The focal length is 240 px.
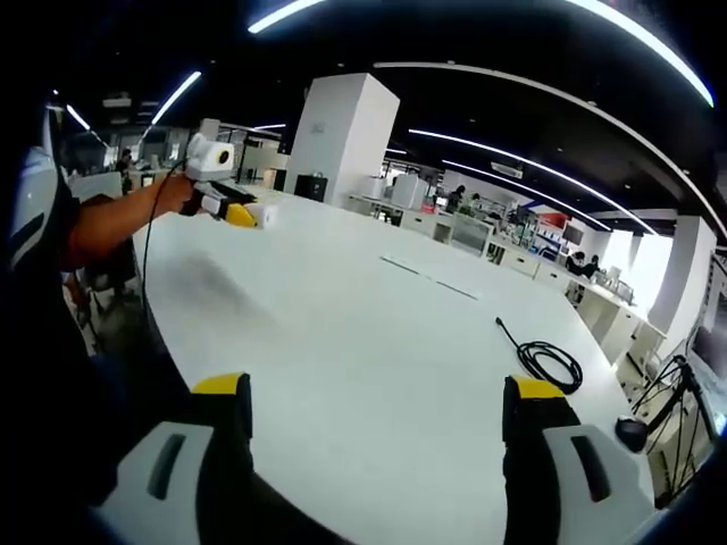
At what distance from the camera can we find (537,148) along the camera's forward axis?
3.253m

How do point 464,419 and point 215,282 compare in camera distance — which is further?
point 215,282

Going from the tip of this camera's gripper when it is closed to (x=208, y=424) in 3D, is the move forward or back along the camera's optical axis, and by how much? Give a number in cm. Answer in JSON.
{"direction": "back", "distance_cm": 7.2}

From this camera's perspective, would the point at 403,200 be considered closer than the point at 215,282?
No

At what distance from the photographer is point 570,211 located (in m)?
4.798

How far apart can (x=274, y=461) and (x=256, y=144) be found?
7.280m

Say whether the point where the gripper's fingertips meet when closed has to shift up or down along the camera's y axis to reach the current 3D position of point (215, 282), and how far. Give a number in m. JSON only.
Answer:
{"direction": "up", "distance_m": 0.038}

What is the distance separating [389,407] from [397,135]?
6029 mm

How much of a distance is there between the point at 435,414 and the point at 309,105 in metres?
3.653

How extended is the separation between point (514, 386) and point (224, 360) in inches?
10.26

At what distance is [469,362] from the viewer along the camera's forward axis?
0.317 meters

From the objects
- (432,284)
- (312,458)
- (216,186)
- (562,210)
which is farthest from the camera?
(562,210)

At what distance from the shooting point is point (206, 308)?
270 millimetres

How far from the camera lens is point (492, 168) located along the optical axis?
16.937 feet

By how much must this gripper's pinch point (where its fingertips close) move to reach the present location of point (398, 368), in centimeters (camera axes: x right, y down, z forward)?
(1.5, 6.4, 15.0)

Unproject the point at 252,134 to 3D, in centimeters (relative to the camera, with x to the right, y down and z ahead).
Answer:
(-361.9, -401.3, 539.7)

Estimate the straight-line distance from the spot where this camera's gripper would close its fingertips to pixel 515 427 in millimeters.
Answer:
74

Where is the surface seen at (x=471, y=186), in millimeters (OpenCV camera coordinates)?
(2507, -2256, 5659)

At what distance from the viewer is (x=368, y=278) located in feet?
1.711

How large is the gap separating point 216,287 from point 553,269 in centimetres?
262.0

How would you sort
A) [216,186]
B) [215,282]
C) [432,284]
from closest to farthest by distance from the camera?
[216,186], [215,282], [432,284]

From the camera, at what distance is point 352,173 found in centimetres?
290.1

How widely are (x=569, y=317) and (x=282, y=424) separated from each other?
0.903 metres

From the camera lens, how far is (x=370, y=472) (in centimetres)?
14.2

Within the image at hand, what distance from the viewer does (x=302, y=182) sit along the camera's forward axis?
108.10 inches

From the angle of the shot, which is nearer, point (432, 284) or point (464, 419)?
point (464, 419)

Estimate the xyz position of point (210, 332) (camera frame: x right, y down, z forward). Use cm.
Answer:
(-20.5, 7.4, 23.4)
